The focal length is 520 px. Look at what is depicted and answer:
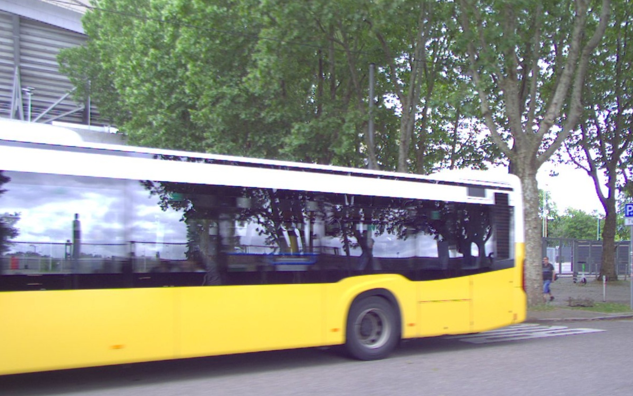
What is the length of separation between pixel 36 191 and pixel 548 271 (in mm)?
16469

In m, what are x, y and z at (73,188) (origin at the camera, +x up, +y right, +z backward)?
(0.12, -3.46, -7.68)

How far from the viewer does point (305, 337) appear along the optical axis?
7262 millimetres

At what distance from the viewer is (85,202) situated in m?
8.48

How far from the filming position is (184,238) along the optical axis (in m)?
9.11

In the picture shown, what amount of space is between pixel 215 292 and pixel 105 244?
278 cm

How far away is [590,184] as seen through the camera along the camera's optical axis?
92.8ft

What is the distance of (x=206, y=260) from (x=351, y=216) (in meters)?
4.28

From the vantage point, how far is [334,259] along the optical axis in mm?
8118

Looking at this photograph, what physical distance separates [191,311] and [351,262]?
100 inches

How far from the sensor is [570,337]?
9.46 m

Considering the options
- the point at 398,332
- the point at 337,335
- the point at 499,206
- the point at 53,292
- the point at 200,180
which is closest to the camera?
the point at 53,292

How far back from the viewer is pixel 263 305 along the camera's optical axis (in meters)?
7.08

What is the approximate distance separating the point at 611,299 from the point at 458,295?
11608 mm

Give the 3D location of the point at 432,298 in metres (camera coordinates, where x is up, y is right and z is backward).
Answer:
(-1.59, 1.91, -8.39)

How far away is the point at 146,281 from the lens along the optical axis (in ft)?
21.3

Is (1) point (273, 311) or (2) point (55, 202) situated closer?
(1) point (273, 311)

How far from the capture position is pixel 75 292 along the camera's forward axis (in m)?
6.09

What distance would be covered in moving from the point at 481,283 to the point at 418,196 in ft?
6.18

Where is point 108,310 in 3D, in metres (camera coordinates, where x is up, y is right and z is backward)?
(-1.28, -2.45, -6.20)

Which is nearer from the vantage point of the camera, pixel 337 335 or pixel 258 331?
pixel 258 331

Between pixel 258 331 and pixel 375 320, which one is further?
pixel 375 320

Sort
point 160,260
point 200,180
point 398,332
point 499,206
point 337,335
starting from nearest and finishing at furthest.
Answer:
1. point 200,180
2. point 337,335
3. point 398,332
4. point 160,260
5. point 499,206
